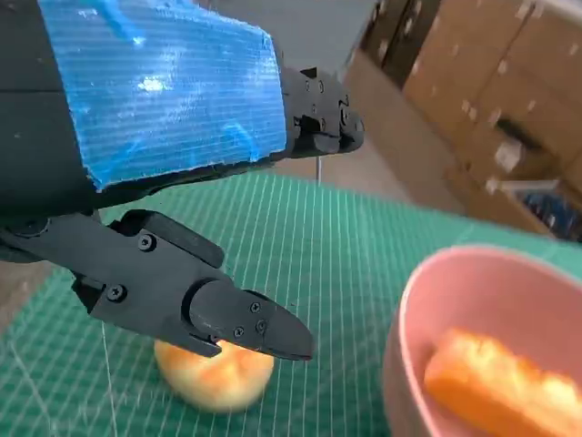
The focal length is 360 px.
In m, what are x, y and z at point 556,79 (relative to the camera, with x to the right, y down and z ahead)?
(1.137, -0.602, 1.509)

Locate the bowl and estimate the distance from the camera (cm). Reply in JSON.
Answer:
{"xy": [427, 301], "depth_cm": 25.0}

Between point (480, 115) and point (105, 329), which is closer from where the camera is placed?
point (105, 329)

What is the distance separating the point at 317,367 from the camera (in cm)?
26.1

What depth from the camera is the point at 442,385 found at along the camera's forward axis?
0.742ft

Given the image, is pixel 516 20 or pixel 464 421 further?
pixel 516 20

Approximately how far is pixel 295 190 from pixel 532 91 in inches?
67.51

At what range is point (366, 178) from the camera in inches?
66.33

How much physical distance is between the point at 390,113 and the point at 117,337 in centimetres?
234.5

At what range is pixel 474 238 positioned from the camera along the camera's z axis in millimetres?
421

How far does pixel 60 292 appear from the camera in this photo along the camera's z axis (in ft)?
0.830

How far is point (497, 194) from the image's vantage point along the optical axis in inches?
60.14

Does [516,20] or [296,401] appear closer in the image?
[296,401]

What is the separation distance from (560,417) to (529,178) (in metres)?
1.687

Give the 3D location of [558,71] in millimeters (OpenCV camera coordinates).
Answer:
(1143, -634, 1501)

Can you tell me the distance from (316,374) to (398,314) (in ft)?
0.324

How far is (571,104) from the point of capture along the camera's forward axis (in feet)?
4.769

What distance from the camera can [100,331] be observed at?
0.240 metres

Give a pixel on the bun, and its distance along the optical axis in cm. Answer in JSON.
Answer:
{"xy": [214, 375], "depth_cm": 21.0}
